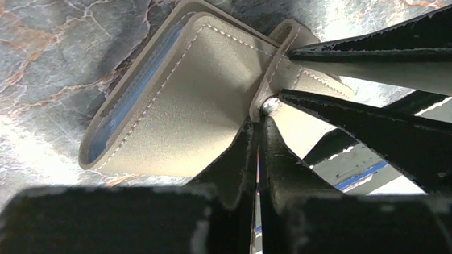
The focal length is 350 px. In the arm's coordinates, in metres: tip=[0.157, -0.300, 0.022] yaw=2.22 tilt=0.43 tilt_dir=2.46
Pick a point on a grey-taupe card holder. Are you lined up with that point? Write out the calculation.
Grey-taupe card holder: at (174, 103)
Where the gripper would land: (242, 95)
Error right in the picture ≈ -0.032 m
Error up in the picture ≈ 0.026 m (as if seen from straight overhead; perspective puts the point's pixel below the landing spot)
Picture right, in the arm's axes = (cos(yaw), sin(yaw)) = (cos(2.22), sin(2.22)) = (-0.605, 0.797)
Picture up, in the arm's axes = (-sin(yaw), cos(yaw)) = (-0.797, -0.605)
Move = error right × picture right + error up × picture up = -0.032 × (-0.605, 0.797) + 0.026 × (-0.797, -0.605) = (-0.001, -0.041) m
Goal = tip + move = (0.157, -0.300) + (-0.001, -0.041) = (0.156, -0.341) m
Distance to move = √((-0.001)² + (-0.041)²) = 0.041 m
Lined up (within 0.02 m)? 0.041 ≥ 0.02, so no
